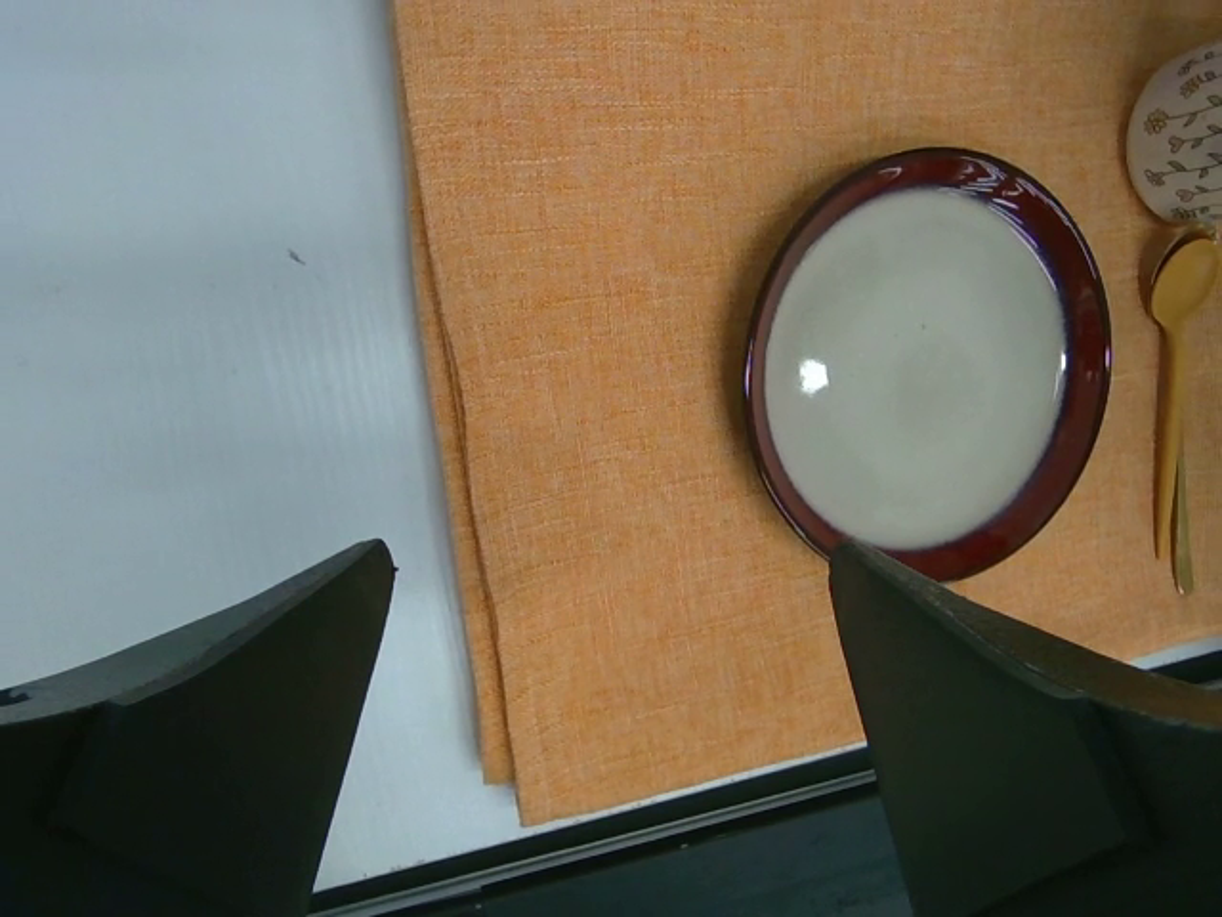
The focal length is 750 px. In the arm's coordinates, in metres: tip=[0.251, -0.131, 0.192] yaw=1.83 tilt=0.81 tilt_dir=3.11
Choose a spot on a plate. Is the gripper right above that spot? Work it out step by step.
Plate: at (930, 344)
Spot straight below the gripper: (497, 465)
Offset right in the image ~ 0.209 m
Offset up in the image ~ 0.051 m
Image right, in the arm's axes = (cos(yaw), sin(yaw)) = (cos(1.83), sin(1.83)) = (-0.256, 0.967)
Image up, in the arm's axes = (-sin(yaw), cos(yaw)) = (-0.967, -0.256)
Move = offset right * image right + offset up * image up = 0.209 * (-0.256, 0.967) + 0.051 * (-0.967, -0.256) = (-0.103, 0.189) m
New position = tip + move = (0.251, -0.131) + (-0.103, 0.189) = (0.148, 0.058) m
Distance to move = sqrt((-0.103)**2 + 0.189**2) = 0.215 m
Lined up (within 0.02 m)? 0.215 >= 0.02, so no
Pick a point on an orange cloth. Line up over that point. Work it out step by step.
Orange cloth: at (621, 153)
Spot straight below the gripper: (497, 465)
Offset right in the image ~ 0.053 m
Offset up in the image ~ 0.127 m
Image right, in the arm's axes = (cos(yaw), sin(yaw)) = (cos(1.83), sin(1.83)) = (-0.256, 0.967)
Image up, in the arm's axes = (-sin(yaw), cos(yaw)) = (-0.967, -0.256)
Move = offset right * image right + offset up * image up = 0.053 * (-0.256, 0.967) + 0.127 * (-0.967, -0.256) = (-0.136, 0.019) m
New position = tip + move = (0.251, -0.131) + (-0.136, 0.019) = (0.115, -0.112) m
Distance to move = sqrt((-0.136)**2 + 0.019**2) = 0.137 m
Lined up before moving (within 0.02 m)? 0.137 >= 0.02, so no
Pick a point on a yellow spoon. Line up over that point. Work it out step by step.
Yellow spoon: at (1186, 277)
Spot straight below the gripper: (497, 465)
Offset right in the image ~ 0.364 m
Offset up in the image ~ 0.088 m
Image right, in the arm's axes = (cos(yaw), sin(yaw)) = (cos(1.83), sin(1.83)) = (-0.256, 0.967)
Image up, in the arm's axes = (-sin(yaw), cos(yaw)) = (-0.967, -0.256)
Move = offset right * image right + offset up * image up = 0.364 * (-0.256, 0.967) + 0.088 * (-0.967, -0.256) = (-0.178, 0.329) m
New position = tip + move = (0.251, -0.131) + (-0.178, 0.329) = (0.073, 0.198) m
Distance to move = sqrt((-0.178)**2 + 0.329**2) = 0.374 m
Lined up before moving (within 0.02 m)? 0.374 >= 0.02, so no
